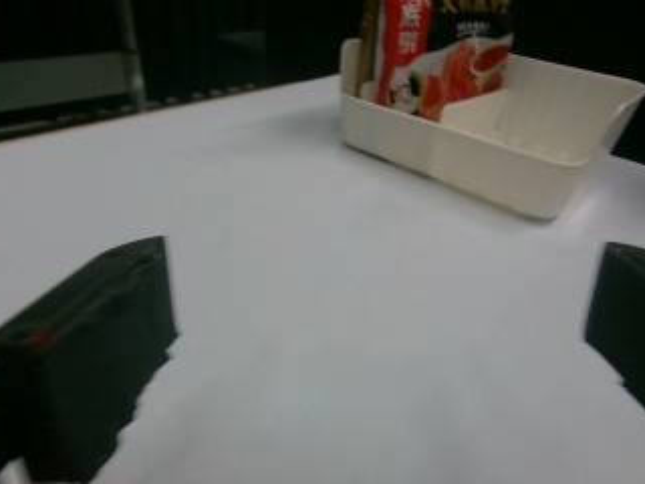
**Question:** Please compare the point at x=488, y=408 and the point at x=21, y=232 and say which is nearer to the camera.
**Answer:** The point at x=488, y=408

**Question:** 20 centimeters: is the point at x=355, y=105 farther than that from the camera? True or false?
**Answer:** True

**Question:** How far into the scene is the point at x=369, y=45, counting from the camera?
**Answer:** 38.6 centimeters

